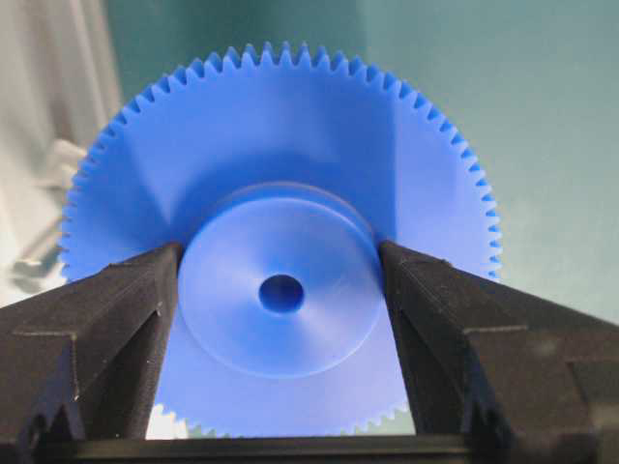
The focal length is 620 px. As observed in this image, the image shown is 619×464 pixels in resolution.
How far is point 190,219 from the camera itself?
0.527 ft

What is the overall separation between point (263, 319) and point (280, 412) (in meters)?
0.03

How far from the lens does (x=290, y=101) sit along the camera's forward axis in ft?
0.51

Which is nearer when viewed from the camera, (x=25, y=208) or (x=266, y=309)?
(x=266, y=309)

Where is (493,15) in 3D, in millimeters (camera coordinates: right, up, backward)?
(78, 85, -247)

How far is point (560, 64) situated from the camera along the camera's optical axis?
25.4 centimetres

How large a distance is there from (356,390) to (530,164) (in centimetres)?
15.1

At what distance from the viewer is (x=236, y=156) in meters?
0.16

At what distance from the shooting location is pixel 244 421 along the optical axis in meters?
0.17

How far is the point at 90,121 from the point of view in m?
0.24

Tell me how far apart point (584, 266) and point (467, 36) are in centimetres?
12.2

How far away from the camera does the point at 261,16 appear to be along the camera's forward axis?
0.815 feet

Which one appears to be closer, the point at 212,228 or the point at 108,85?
the point at 212,228

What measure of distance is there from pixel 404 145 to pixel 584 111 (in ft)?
0.47

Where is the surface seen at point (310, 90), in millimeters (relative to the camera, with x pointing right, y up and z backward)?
(3, 34, -154)

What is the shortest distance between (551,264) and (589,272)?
0.02 meters

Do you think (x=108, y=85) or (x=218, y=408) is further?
(x=108, y=85)

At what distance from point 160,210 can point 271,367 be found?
0.165 ft

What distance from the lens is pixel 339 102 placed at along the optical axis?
0.15 metres

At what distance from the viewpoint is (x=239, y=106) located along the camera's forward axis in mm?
155

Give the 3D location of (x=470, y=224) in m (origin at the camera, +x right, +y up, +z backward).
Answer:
(0.045, 0.001, -0.162)
